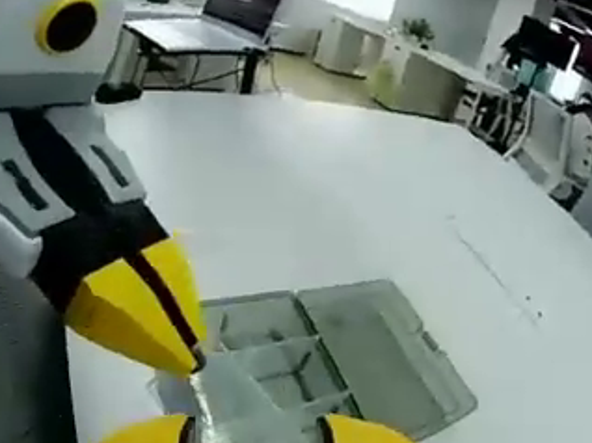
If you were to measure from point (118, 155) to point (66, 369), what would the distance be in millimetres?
222

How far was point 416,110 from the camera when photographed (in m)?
4.234

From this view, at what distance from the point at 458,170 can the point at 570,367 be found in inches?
22.31

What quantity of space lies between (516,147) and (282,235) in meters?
2.398

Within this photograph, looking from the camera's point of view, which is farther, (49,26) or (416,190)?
(416,190)

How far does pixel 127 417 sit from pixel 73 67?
242 mm

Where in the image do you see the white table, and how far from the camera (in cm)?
(490,218), 73.0 cm

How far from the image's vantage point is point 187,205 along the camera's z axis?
483 millimetres

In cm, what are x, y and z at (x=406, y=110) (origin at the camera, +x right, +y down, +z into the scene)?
(126.1, -123.7, 419.2)

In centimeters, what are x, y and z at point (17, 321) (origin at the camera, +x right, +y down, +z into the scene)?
(-21.9, 7.8, 24.8)

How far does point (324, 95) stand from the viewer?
12.509ft

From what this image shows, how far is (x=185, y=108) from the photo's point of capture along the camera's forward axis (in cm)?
74.3

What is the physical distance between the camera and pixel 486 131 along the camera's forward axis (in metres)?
4.032

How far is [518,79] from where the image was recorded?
3.610 meters

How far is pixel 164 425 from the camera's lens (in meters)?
0.092

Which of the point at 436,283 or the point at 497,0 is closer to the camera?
the point at 436,283

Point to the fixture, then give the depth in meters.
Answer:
(369, 349), 0.334 meters

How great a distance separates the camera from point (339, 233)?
20.64 inches

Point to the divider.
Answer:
(220, 414)

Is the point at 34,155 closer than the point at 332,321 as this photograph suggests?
Yes
